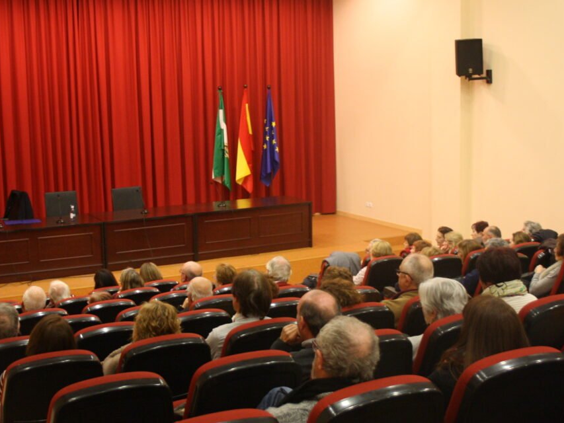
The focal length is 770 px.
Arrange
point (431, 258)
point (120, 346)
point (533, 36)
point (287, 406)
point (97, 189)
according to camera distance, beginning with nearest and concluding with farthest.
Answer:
point (287, 406) < point (120, 346) < point (431, 258) < point (533, 36) < point (97, 189)

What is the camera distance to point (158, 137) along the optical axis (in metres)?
11.0

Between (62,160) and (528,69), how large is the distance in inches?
240

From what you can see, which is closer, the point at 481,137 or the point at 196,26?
the point at 481,137

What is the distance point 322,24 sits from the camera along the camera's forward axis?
12032 millimetres

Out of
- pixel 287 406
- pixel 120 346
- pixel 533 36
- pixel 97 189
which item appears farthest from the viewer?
pixel 97 189

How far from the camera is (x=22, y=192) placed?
8.49m

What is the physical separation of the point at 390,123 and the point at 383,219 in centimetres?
140

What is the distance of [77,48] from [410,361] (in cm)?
853

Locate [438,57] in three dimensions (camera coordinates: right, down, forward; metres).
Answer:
(1.93, -1.89, 9.61)

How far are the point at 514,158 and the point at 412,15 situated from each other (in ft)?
8.47

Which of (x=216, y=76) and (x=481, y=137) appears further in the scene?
(x=216, y=76)

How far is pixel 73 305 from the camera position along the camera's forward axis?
16.8ft

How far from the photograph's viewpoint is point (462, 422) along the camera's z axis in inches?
89.4

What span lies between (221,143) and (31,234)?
383cm

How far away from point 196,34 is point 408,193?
3.81 metres

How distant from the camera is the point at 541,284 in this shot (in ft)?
15.4

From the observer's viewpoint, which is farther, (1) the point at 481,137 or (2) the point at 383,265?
(1) the point at 481,137

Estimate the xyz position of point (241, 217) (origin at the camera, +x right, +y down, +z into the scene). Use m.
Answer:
(-0.48, 0.07, 9.20)

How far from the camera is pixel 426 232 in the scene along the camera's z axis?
10305mm

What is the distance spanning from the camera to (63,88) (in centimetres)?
1033

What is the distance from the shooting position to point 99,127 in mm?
10695

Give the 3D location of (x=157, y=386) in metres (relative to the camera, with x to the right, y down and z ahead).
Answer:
(-0.39, 0.55, 2.41)
